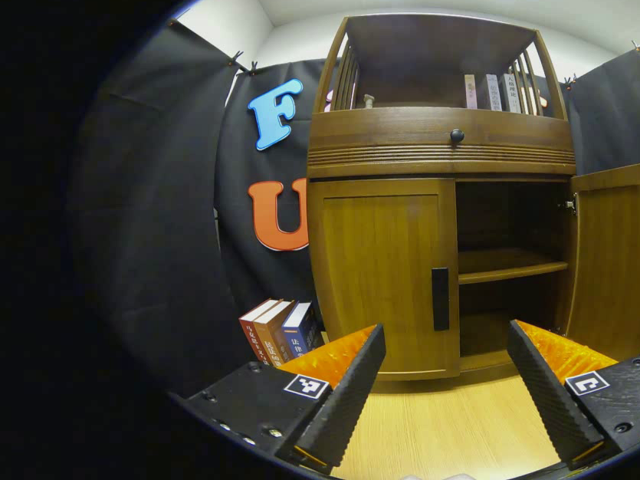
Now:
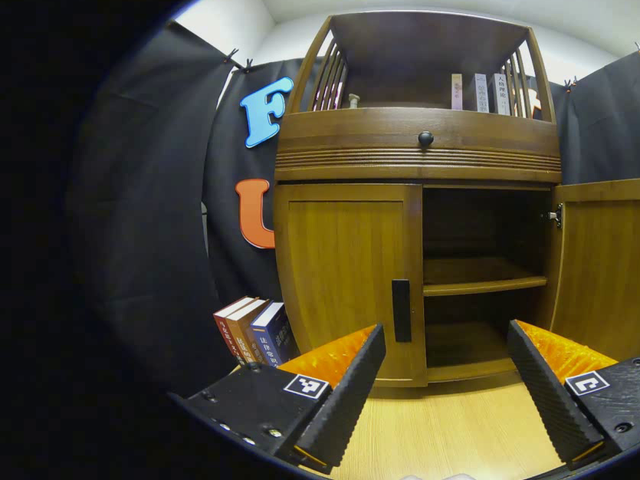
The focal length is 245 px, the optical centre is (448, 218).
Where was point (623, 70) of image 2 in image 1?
[621, 68]
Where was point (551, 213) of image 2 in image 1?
[568, 202]
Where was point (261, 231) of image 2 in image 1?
[277, 233]
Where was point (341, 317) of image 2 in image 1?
[378, 310]
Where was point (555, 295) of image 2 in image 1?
[574, 279]
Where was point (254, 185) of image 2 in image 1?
[268, 188]
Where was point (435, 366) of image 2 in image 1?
[467, 355]
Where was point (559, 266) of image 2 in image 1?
[577, 251]
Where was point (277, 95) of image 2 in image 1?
[286, 97]
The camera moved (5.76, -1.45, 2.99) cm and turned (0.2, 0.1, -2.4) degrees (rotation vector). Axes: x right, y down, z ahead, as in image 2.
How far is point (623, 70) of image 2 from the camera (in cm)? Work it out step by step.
Same point in image 1: (621, 68)
Lens distortion: too large to triangulate
Depth ≈ 66.8 cm
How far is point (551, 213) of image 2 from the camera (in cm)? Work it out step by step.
Same point in image 1: (568, 202)
Lens distortion: too large to triangulate
Depth ≈ 43.9 cm
